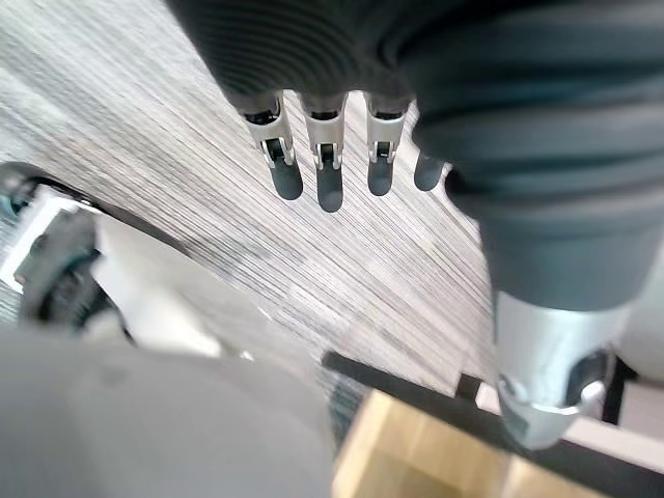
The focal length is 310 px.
Need depth of pixel (172, 298) from the camera. Use centimetres.
Answer: 14.4 centimetres
I need to know: is pixel (556, 307) over 10 centimetres from the camera?
Answer: no
Is pixel (159, 384) out past 5 centimetres from the camera?
Answer: yes
Is it pixel (66, 457) or pixel (195, 399) that's closer to the camera?
Answer: pixel (66, 457)
Tell me the distance between the camera and pixel (213, 21). Use centimetres.
Answer: 6.3 centimetres
